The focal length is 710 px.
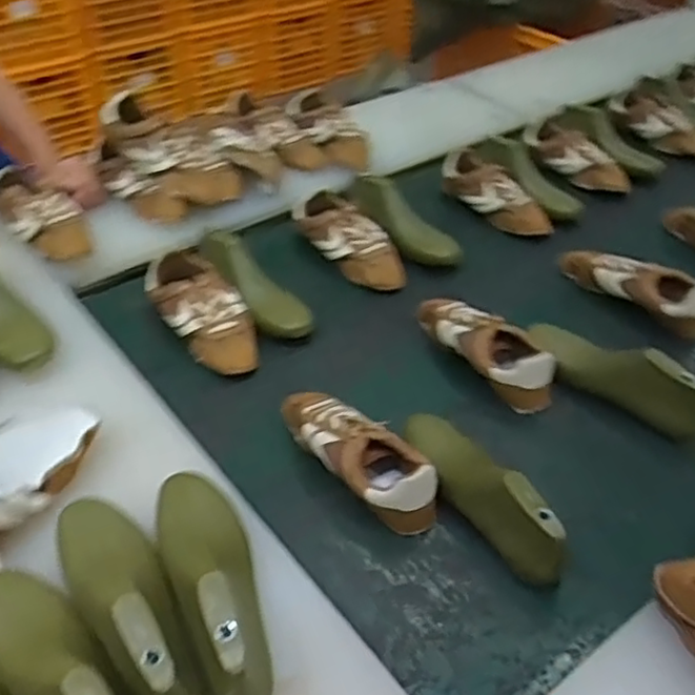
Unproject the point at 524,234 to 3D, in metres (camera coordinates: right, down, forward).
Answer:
(0.310, -0.196, 1.260)

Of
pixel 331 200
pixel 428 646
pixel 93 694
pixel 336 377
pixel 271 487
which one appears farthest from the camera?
pixel 331 200

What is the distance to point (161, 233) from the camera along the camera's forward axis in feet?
3.743

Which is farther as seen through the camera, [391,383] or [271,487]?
[391,383]

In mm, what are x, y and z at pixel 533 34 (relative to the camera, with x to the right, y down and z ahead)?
(531, -891, 2088)

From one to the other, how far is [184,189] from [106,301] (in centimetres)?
27.6

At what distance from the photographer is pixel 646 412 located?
0.927 m

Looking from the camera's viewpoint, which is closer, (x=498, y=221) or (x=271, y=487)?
(x=271, y=487)

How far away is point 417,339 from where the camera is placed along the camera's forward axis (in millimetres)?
1017

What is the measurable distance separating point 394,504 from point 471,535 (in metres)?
0.096

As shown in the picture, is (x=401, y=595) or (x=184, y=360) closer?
(x=401, y=595)

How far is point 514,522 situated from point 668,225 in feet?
2.872

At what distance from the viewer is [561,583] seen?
0.715 metres

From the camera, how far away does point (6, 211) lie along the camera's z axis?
3.644 feet

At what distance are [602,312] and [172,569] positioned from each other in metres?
0.762

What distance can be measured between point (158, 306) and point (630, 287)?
0.707 meters

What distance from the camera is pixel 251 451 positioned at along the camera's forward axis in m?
0.870

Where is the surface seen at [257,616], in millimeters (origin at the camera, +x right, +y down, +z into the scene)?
(-80, 239, 614)

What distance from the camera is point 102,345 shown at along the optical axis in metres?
0.919

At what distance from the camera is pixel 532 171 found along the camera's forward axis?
4.426ft

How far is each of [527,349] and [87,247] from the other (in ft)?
2.201

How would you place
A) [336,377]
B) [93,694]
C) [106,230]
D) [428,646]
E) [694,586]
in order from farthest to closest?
[106,230] > [336,377] > [428,646] > [694,586] > [93,694]

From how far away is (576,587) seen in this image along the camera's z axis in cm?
71.5
